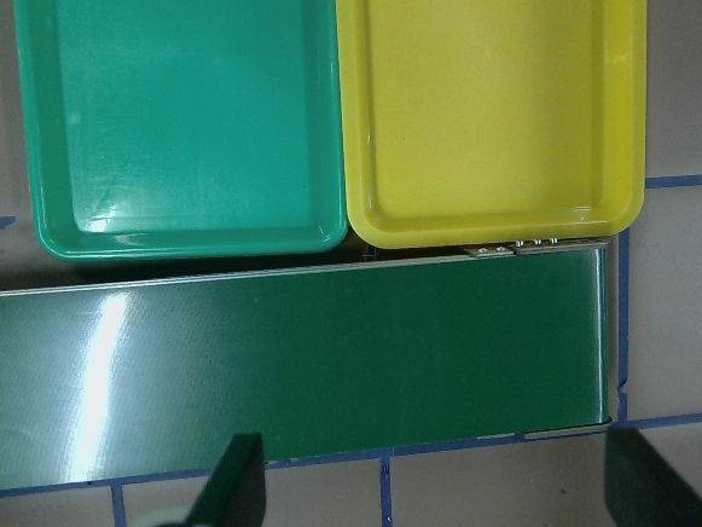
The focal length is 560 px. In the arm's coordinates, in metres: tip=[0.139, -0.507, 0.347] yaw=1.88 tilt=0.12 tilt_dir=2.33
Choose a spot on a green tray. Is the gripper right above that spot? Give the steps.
Green tray: at (181, 68)
Spot straight below the gripper: (366, 295)
Gap right in the image: about -0.145 m
Gap up in the image: about 0.186 m
Image right, in the arm's axes = (cos(yaw), sin(yaw)) = (cos(1.88), sin(1.88)) = (-0.304, 0.953)
Image up, in the arm's axes = (-sin(yaw), cos(yaw)) = (-0.953, -0.304)
Move = gap right * image right + gap up * image up = -0.145 * (-0.304, 0.953) + 0.186 * (-0.953, -0.304) = (-0.133, -0.195) m
Target = tip + move = (0.139, -0.507) + (-0.133, -0.195) = (0.006, -0.702) m
Distance to move = sqrt((-0.133)^2 + (-0.195)^2) = 0.236 m
Lined up (within 0.02 m)? 0.236 >= 0.02, so no
